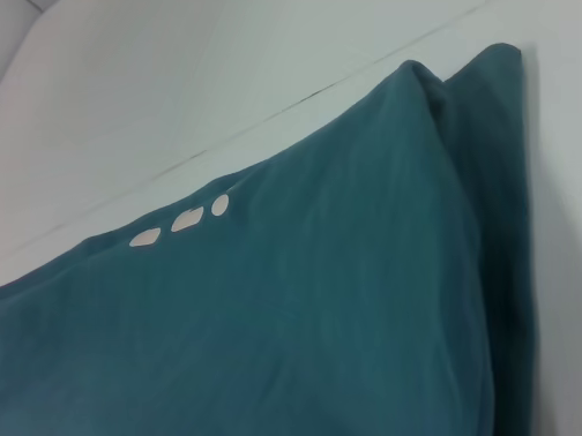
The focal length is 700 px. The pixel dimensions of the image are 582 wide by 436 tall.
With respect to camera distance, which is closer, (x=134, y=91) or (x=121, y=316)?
(x=121, y=316)

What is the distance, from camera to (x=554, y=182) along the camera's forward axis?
0.945 ft

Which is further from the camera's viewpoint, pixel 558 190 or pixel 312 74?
pixel 312 74

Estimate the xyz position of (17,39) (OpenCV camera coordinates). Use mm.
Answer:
(-453, -297, 1178)

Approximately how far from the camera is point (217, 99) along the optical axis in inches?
21.89

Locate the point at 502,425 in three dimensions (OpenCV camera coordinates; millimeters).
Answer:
(74, 73, 246)

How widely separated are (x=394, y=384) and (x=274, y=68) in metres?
0.30

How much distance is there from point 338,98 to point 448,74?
0.08 metres

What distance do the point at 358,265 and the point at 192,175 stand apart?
21.8cm

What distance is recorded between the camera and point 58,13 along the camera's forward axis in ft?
3.73

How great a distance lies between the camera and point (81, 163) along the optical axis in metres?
0.68

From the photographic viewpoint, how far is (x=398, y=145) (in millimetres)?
351

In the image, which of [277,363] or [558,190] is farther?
[277,363]

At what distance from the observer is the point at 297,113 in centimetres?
46.0

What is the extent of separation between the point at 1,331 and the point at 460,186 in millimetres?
399

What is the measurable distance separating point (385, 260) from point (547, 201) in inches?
2.96

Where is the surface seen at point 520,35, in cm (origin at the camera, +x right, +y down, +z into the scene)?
(11.6, -9.3, 35.3)

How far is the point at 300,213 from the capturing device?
14.90 inches

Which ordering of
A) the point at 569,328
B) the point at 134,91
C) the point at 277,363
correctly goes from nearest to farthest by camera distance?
the point at 569,328
the point at 277,363
the point at 134,91

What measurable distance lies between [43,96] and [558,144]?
2.523 ft

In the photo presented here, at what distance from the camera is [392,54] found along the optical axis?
42.3 cm

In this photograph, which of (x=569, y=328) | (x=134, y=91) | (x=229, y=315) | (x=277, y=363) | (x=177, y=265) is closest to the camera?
(x=569, y=328)

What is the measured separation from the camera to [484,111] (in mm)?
334
